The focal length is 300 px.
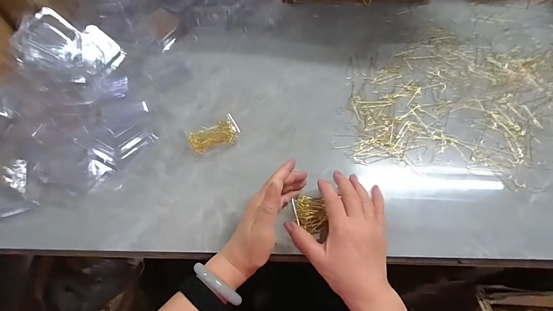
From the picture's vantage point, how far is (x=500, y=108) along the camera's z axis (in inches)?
21.01

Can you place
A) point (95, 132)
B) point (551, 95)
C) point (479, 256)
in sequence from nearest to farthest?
point (479, 256)
point (95, 132)
point (551, 95)

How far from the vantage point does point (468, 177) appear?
17.87 inches

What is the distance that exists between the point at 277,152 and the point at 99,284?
22.49 inches

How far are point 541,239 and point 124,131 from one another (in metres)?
0.620

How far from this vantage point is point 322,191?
39.0 cm

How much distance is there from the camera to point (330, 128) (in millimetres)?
497

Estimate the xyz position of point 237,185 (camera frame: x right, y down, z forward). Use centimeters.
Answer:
(-5.7, 4.4, 44.1)

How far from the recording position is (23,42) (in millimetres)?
497

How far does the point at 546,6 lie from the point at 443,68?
38.8 cm

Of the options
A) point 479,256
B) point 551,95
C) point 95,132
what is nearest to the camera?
point 479,256

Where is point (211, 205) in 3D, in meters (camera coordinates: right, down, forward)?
(-0.091, 0.070, 0.426)

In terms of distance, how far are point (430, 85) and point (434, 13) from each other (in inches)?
9.36

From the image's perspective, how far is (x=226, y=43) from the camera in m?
0.622

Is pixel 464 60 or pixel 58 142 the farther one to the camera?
pixel 464 60

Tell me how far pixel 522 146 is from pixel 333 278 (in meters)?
0.398

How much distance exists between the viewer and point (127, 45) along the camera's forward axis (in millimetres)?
577

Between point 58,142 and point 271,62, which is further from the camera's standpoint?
point 271,62

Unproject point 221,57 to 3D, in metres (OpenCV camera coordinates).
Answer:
(-0.109, -0.194, 0.599)

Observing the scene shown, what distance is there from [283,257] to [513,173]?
1.224ft

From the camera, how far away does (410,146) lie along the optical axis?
482mm

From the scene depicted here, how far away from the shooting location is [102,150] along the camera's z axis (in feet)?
1.483

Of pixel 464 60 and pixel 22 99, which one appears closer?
pixel 22 99
